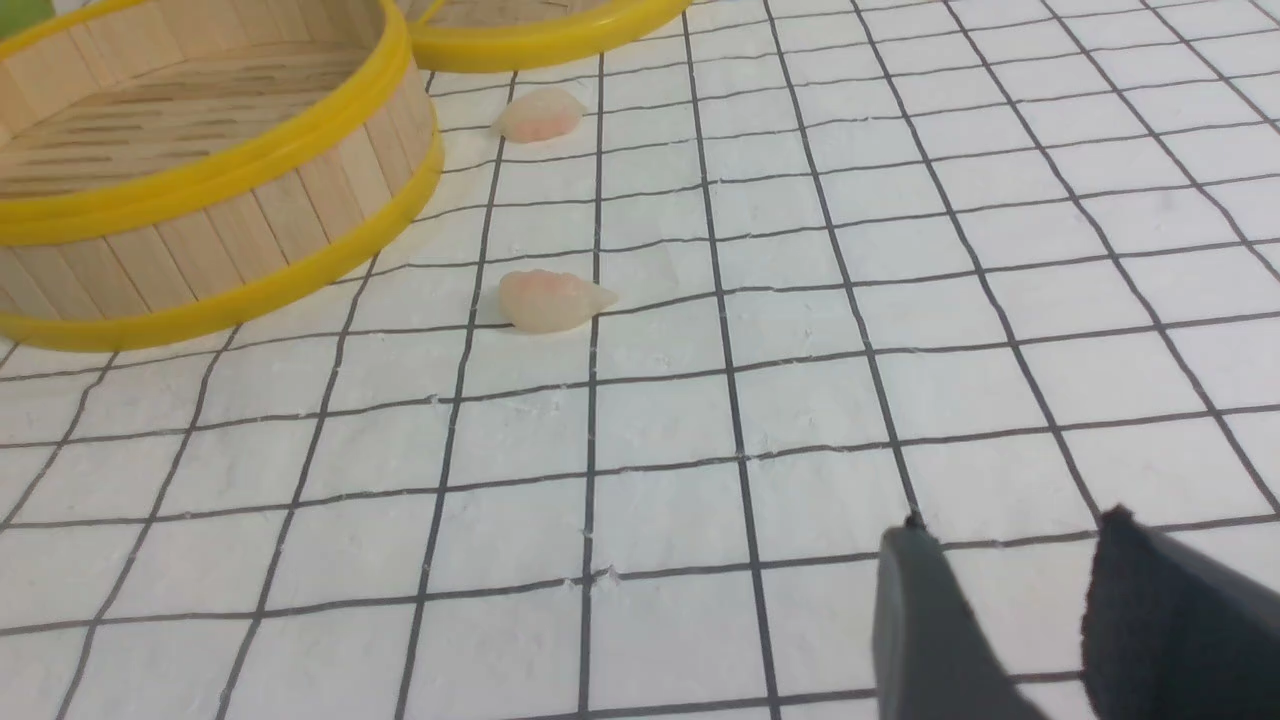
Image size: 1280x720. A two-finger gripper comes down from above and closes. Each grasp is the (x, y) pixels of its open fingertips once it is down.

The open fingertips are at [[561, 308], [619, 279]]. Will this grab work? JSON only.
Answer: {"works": false, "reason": "finger_hits_object"}

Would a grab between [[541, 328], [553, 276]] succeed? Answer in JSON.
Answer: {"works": true}

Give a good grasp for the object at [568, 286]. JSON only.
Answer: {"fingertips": [[533, 346], [556, 263]]}

